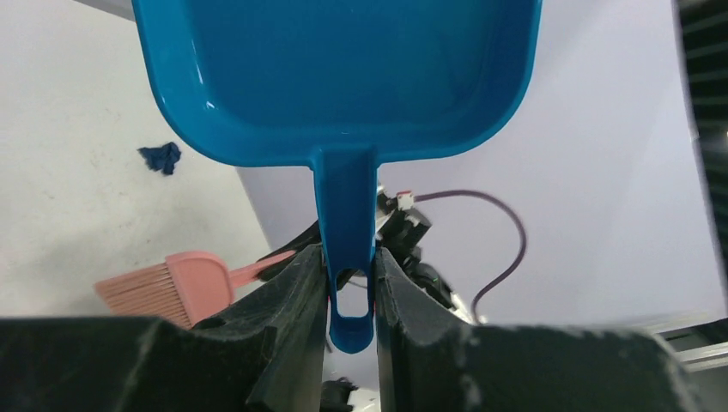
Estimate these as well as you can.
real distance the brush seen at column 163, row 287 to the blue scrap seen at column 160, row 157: 12.2 inches
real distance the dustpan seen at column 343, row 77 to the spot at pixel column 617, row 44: 32.2 inches
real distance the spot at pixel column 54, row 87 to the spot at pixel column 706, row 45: 121.9 inches
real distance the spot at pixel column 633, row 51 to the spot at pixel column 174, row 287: 34.8 inches
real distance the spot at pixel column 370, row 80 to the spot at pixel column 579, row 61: 30.4 inches
